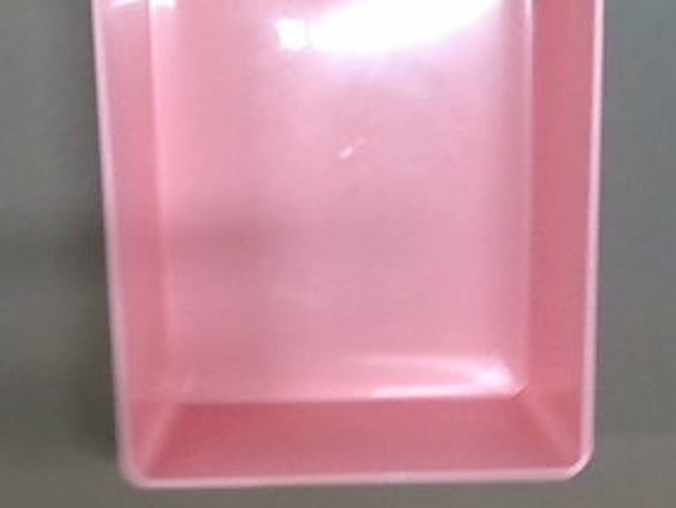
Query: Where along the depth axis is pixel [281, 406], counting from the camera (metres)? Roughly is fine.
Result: 0.57
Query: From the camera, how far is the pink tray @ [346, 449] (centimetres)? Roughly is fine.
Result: 51
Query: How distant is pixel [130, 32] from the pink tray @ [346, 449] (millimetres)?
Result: 256
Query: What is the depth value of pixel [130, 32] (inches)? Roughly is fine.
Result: 20
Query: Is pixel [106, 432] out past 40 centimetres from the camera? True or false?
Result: true
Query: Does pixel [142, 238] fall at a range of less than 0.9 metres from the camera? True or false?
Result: true
